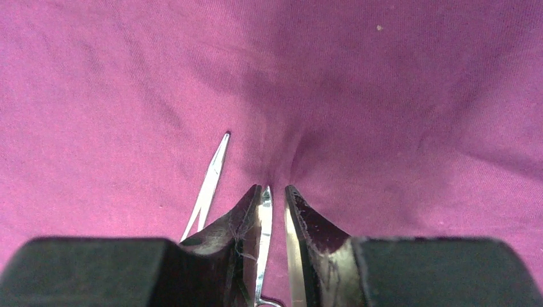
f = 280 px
- distance from camera to the point at 182,206 (centimetres): 17.2
- viewer distance to the point at 355,44 (centimetres): 11.6
- camera-to-point at 376,194 distance (centimetres): 15.1
- distance from camera to the point at 364,119 (centimetres): 13.2
